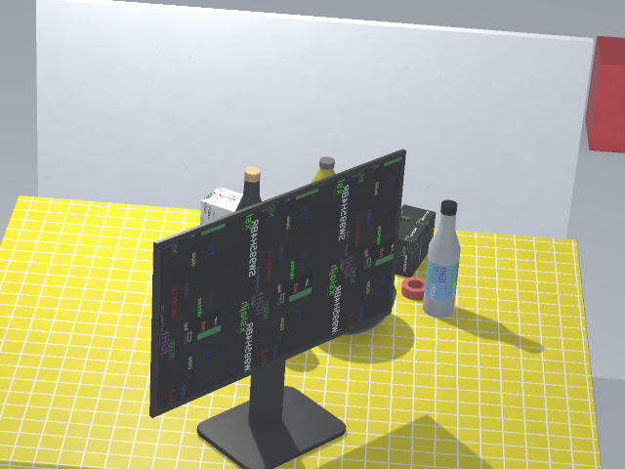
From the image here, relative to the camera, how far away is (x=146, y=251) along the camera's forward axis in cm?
399.8

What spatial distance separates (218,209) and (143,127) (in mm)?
433

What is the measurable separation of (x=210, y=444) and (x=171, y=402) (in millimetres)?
198

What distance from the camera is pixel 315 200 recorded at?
10.898 ft

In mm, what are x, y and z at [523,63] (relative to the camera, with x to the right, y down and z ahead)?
(442, -356, 4254)

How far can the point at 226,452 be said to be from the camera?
135.17 inches

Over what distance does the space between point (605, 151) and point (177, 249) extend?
3322mm

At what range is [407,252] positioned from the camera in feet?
12.943

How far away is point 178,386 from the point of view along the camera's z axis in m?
3.287

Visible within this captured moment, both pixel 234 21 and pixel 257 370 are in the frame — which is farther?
pixel 234 21

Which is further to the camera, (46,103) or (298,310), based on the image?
(46,103)

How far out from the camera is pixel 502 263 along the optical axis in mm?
4040

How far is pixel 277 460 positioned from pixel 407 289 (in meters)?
0.600

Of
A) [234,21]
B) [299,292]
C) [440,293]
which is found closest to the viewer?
[299,292]

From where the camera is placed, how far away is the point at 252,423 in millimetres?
3496

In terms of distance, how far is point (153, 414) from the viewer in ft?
10.750

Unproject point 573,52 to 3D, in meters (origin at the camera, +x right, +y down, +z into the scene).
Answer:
(0.543, -0.379, 4.234)
